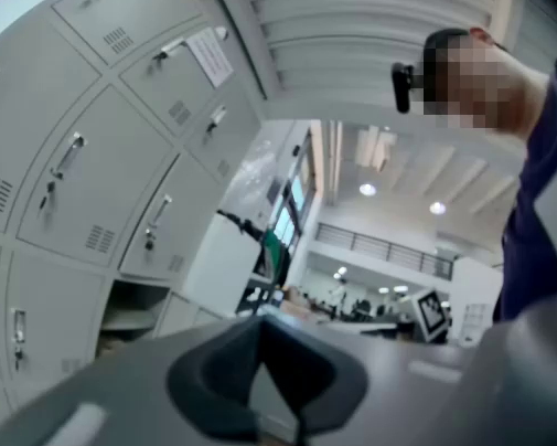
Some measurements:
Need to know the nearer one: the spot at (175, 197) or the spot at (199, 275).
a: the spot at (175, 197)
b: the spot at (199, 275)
a
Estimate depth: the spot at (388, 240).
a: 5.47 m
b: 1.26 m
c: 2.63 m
a
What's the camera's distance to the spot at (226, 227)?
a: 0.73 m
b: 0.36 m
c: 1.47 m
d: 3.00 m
a
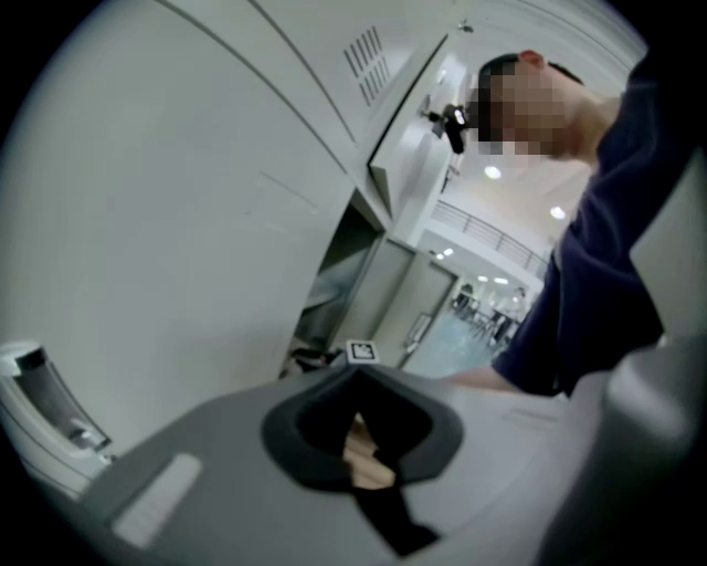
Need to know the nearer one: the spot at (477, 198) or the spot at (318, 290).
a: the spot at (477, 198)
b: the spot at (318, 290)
b
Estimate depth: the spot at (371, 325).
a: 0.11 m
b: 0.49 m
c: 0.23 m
b
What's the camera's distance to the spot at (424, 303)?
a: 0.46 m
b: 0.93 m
a
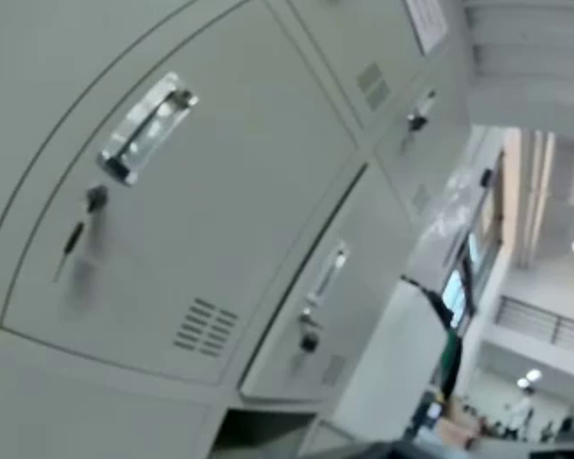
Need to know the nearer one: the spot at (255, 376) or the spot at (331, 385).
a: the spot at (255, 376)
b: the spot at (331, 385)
a
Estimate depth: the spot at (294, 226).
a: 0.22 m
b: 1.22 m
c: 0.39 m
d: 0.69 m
c
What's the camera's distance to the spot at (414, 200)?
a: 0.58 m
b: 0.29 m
a
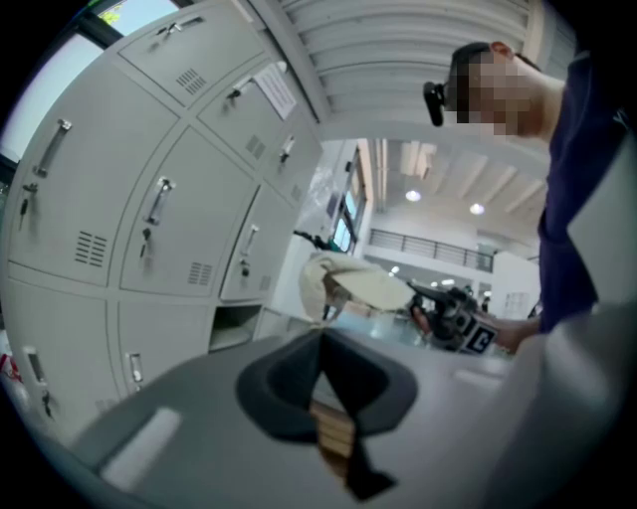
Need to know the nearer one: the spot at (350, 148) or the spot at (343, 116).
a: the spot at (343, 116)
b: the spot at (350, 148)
a
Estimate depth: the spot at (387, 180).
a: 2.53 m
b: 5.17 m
b
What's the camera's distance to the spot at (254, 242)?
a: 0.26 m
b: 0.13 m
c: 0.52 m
c
